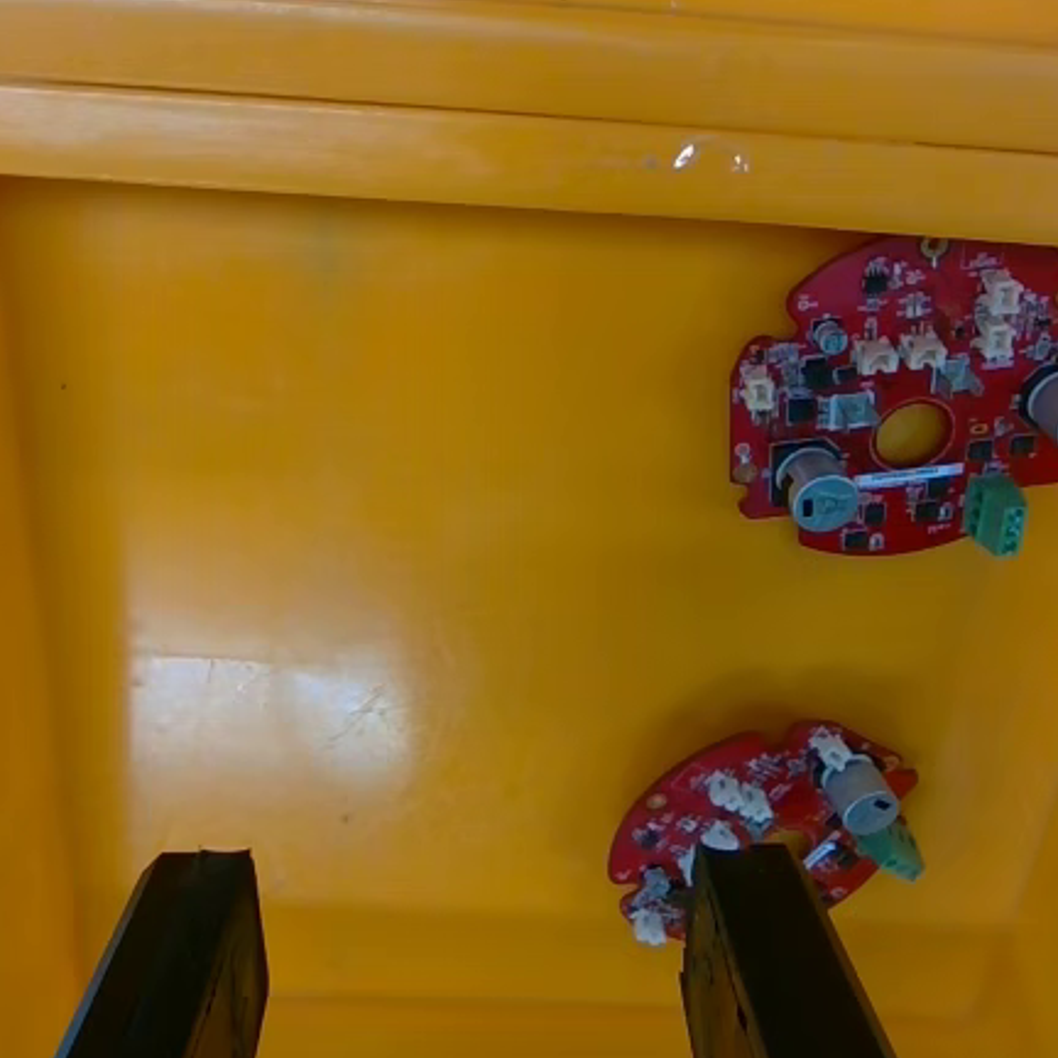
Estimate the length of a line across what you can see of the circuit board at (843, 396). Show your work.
Physical span ≈ 7.3 cm
Edge pixels: (731, 396), (1024, 396)
Apparent span = 1024 - 731 = 293 px
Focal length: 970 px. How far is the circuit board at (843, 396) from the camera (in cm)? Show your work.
Depth = focal length · physical span / apparent span = 970 · 7.3 / 293 = 24.2 cm
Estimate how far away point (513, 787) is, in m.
0.29
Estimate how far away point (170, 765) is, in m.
0.28
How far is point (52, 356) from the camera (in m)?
0.24
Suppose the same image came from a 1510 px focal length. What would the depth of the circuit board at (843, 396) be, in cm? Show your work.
Depth = focal length · physical span / apparent span = 1510 · 7.3 / 293 = 37.6 cm
